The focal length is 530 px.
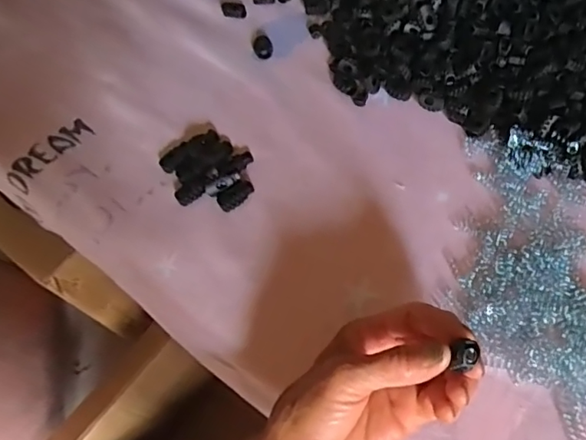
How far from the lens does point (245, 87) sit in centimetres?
49.4

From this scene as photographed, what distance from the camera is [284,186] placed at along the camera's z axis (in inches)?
16.74

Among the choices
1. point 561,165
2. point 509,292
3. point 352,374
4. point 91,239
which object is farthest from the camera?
point 91,239

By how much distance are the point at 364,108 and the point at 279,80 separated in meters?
0.086

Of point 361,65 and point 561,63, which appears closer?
point 561,63

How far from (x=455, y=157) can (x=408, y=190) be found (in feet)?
0.161

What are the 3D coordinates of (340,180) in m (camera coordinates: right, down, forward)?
(0.040, -0.031, 0.417)

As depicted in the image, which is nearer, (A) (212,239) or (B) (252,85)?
(A) (212,239)

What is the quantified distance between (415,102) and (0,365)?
1.988 feet

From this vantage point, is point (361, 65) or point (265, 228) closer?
point (265, 228)

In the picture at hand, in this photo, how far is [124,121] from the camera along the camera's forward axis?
1.675 feet

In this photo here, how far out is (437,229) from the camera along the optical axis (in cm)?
37.8

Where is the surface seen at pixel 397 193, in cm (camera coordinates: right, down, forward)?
(8.2, -2.1, 40.1)

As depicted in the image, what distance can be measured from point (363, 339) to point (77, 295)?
568 millimetres

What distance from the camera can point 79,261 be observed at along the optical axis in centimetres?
73.5

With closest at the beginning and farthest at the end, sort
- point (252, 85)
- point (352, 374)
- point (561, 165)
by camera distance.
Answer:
point (352, 374) → point (561, 165) → point (252, 85)

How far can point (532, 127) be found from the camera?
0.390m

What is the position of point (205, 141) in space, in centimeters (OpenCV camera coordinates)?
(-6.7, -6.4, 46.2)

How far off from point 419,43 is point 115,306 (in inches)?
22.84

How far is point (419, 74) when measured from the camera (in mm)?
444

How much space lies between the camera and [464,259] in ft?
1.183

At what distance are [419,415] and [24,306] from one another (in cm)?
68.4

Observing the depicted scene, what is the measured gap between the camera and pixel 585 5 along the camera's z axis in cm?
41.6
